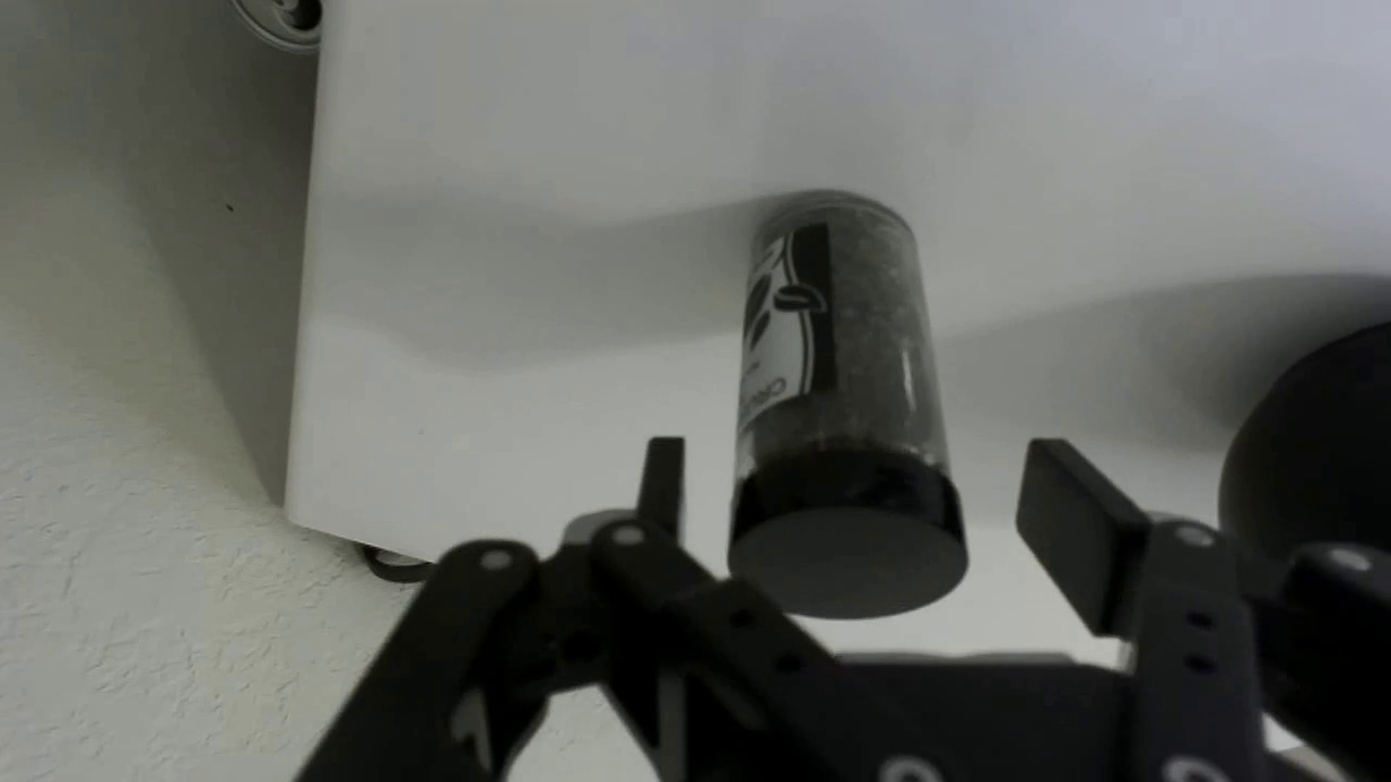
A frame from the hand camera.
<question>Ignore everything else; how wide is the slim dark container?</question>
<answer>0.04m</answer>
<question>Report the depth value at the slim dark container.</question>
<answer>0.15m</answer>
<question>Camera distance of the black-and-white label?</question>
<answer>0.16m</answer>
